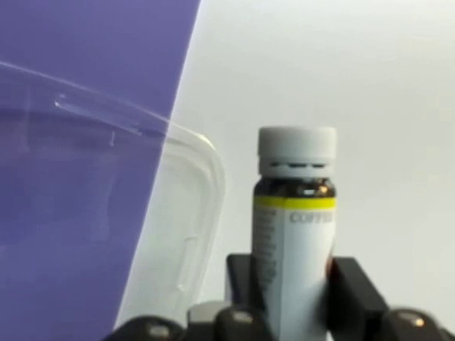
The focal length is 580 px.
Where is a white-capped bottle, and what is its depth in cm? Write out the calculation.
Location: (294, 191)
Endpoints: (251, 257), (332, 260)
Apparent span = √((332 - 251)² + (260 - 257)²) = 81 px
Physical span ≈ 2.2 cm
Distance = focal length · physical span / apparent span = 580 · 2.2 / 81 = 15.8 cm
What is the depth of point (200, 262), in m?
0.290
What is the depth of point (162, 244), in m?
0.286
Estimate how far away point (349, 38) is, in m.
0.283
